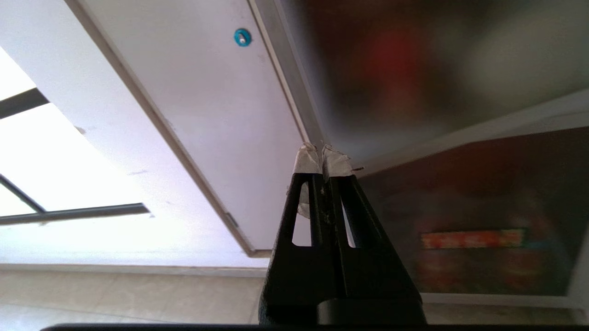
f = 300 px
### The spot at pixel column 222, row 119 nearer to the lens than the spot at pixel column 563, row 37?
Nope.

### the depth at the spot at pixel column 509, row 113 (cm)? Leave out the unit.
59.1

### As seen in the photo, which lies farther from the camera: the spot at pixel column 167, row 198 or the spot at pixel column 116, row 64?
spot at pixel column 167, row 198

### Quick one: depth of the spot at pixel column 564, row 314 (cm)? Leave out the unit.
104.1

